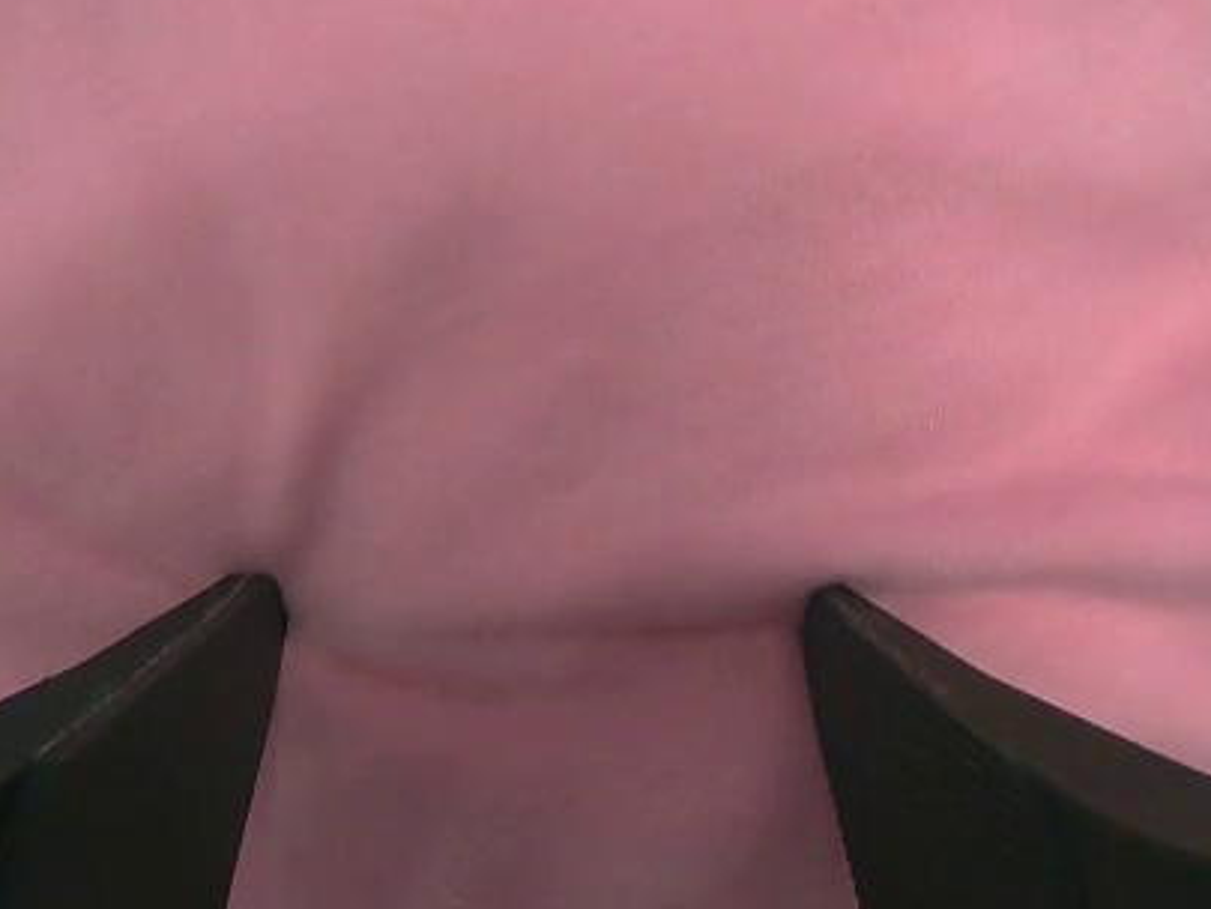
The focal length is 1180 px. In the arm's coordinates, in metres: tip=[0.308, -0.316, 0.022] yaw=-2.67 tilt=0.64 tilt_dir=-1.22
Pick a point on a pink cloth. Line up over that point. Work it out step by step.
Pink cloth: at (560, 201)
Spot straight below the gripper: (530, 606)
Error right in the picture ≈ 0.003 m
Error up in the picture ≈ 0.050 m
Picture right, in the arm's axes = (cos(yaw), sin(yaw)) = (cos(-2.67), sin(-2.67)) = (-0.891, -0.454)
Picture up, in the arm's axes = (-sin(yaw), cos(yaw)) = (0.454, -0.891)
Move = error right · picture right + error up · picture up = 0.003 · (-0.891, -0.454) + 0.050 · (0.454, -0.891) = (0.020, -0.046) m
Target = tip + move = (0.308, -0.316) + (0.020, -0.046) = (0.328, -0.362) m
Length of the move = √(0.020² + (-0.046)²) = 0.050 m
Lined up already (within 0.02 m)? 0.050 ≥ 0.02, so no
